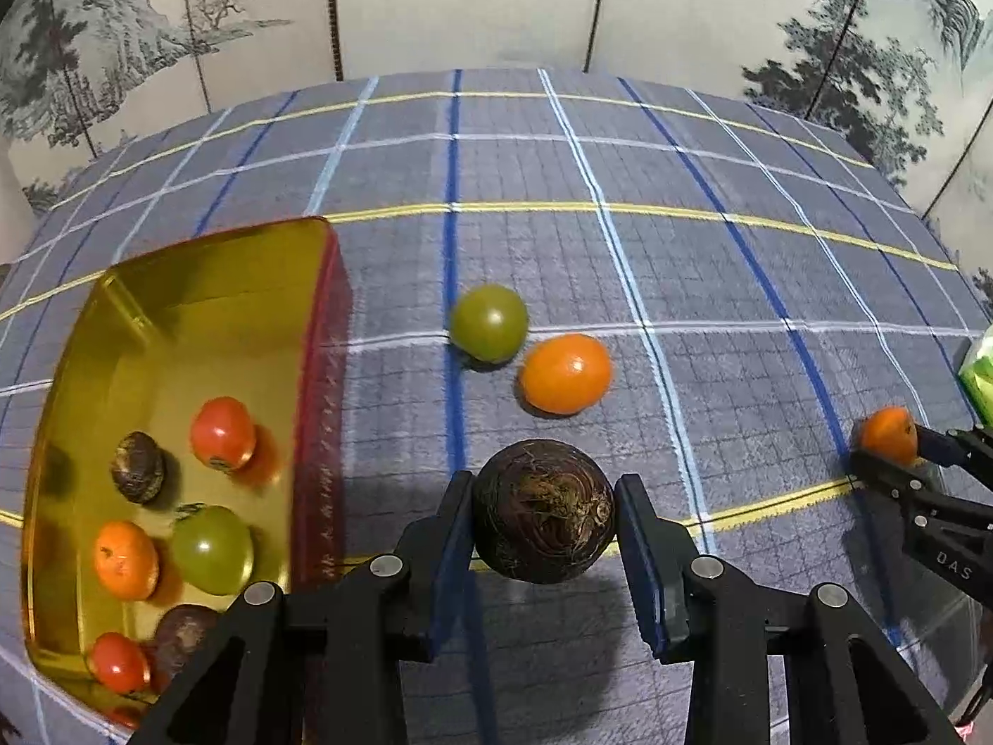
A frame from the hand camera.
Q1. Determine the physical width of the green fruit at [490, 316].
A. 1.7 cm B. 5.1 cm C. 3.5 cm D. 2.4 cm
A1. C.

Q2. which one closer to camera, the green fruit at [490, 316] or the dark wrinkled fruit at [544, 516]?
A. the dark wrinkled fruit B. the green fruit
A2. A.

